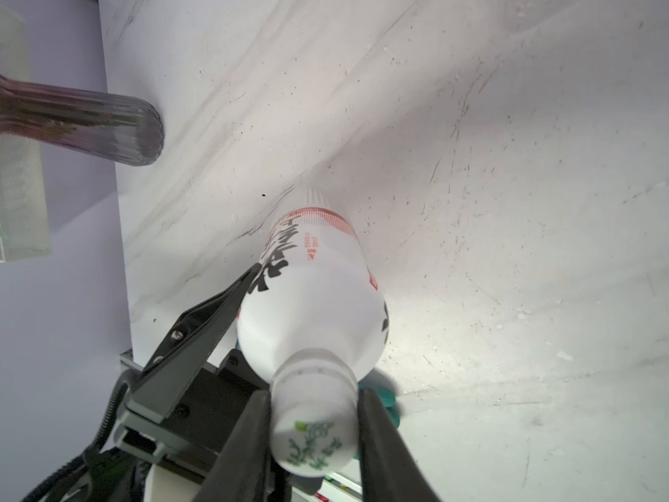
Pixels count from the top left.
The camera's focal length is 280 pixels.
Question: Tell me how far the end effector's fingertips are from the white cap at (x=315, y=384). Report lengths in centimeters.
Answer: approximately 1.5 centimeters

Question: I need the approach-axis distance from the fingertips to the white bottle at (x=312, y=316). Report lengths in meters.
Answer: approximately 0.028 meters

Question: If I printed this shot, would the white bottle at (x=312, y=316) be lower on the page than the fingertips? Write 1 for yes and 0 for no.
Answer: 0

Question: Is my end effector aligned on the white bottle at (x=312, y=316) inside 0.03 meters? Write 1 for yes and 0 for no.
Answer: 1

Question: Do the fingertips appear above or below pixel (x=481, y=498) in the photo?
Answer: above

